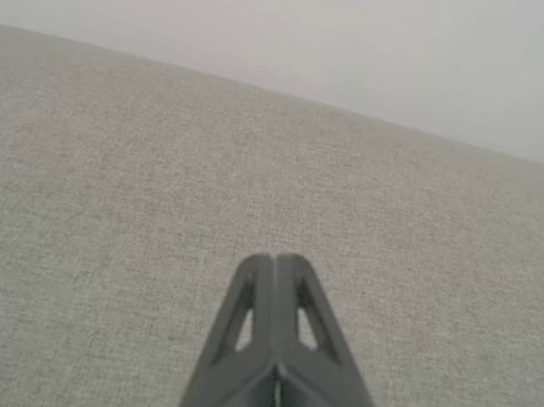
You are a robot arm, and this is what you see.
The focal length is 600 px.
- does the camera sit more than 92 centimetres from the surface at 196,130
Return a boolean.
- false
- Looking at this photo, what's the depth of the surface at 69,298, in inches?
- 10 inches
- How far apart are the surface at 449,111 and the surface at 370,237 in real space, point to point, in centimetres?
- 42 centimetres
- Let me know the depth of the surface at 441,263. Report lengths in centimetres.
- 32 centimetres
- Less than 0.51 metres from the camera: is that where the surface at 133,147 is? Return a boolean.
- true
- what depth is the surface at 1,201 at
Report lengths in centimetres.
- 28 centimetres
